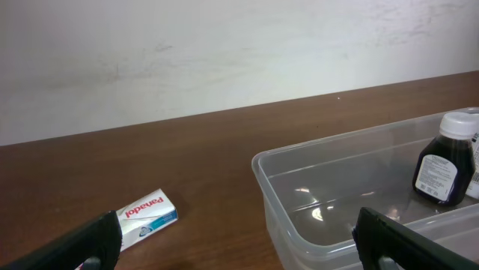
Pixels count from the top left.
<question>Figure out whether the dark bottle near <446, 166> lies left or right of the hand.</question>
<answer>Right, I think.</answer>
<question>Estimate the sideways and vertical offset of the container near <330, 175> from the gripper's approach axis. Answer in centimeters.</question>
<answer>Aligning the claw with the container near <330, 175> in the gripper frame takes 11 cm to the right and 11 cm down.</answer>
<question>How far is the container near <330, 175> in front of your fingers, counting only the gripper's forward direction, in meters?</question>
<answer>0.18 m.</answer>
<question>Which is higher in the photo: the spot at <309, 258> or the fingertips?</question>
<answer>In the photo, the fingertips appear higher than the spot at <309, 258>.</answer>
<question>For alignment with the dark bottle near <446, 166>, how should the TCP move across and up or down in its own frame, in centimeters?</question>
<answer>Shift 24 cm to the right and 8 cm down.</answer>
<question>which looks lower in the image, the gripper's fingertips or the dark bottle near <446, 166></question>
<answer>In the image, the gripper's fingertips appear lower than the dark bottle near <446, 166>.</answer>
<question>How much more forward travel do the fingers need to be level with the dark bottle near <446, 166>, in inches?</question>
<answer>Still 6 in.</answer>
